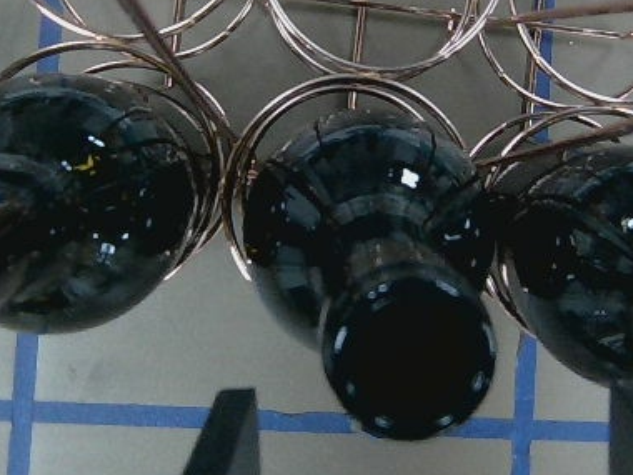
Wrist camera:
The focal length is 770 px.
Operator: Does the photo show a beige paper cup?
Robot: no
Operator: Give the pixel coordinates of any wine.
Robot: column 395, row 285
